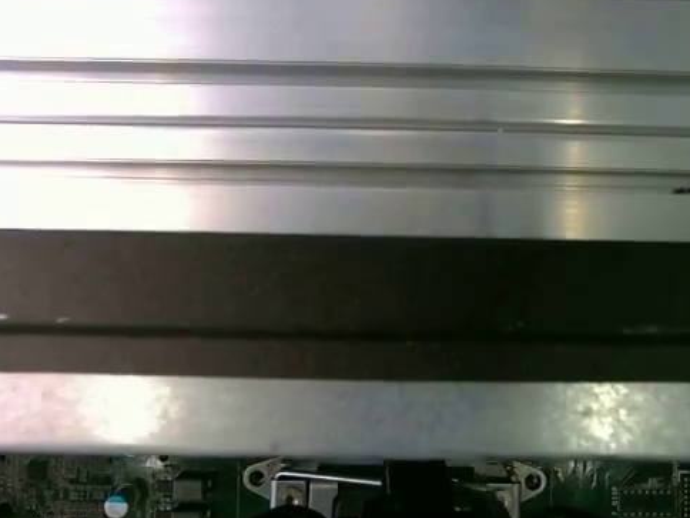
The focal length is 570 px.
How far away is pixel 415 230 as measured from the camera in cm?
22.7

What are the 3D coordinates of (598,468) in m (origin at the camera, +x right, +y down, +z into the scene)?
(0.087, 0.072, 0.191)

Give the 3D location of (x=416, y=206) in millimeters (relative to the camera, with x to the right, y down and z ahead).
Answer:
(29, -21, 227)

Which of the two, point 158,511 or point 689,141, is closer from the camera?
point 158,511

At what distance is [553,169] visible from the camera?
0.735ft

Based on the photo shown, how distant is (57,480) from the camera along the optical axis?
0.199 metres

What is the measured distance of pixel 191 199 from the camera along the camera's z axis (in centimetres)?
23.1

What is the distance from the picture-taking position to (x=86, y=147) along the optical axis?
23.2 cm

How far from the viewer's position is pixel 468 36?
0.223 metres

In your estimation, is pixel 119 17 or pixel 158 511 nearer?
pixel 158 511

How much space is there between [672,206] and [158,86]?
0.702 feet

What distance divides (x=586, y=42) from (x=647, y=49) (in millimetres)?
26

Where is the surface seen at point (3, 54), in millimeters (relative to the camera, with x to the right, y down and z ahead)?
(-136, -82, 231)

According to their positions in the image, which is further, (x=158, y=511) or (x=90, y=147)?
(x=90, y=147)

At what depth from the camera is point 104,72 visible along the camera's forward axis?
0.757ft

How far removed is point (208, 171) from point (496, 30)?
0.129 m

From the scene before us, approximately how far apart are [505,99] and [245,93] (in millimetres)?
105

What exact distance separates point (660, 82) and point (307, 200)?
153 mm

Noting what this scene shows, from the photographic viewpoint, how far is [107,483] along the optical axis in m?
0.198

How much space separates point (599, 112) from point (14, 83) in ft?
0.779

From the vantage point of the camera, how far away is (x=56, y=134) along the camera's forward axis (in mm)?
233
